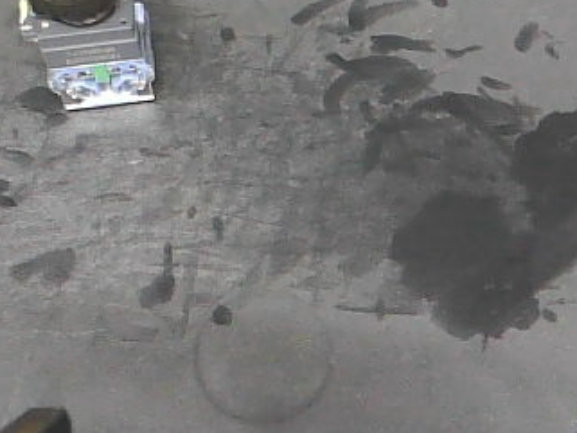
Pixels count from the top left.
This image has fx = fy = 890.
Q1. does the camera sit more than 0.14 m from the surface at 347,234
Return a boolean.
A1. True

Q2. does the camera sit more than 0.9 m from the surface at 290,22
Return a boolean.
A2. False

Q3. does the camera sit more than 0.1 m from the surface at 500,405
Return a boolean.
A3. True

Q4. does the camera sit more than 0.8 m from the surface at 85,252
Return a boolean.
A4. False

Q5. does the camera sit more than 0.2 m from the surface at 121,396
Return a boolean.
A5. True

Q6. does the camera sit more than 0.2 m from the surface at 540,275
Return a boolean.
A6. True

